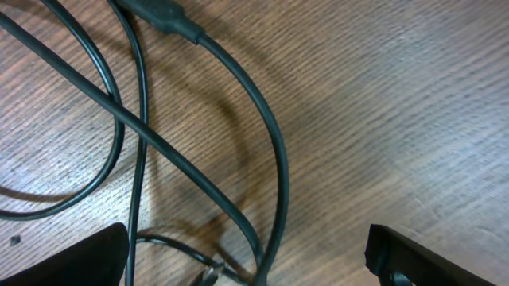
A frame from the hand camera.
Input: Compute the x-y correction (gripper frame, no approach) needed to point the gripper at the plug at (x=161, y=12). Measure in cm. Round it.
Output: left: 3 centimeters, up: 8 centimeters
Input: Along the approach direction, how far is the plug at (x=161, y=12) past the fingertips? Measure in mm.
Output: 34 millimeters
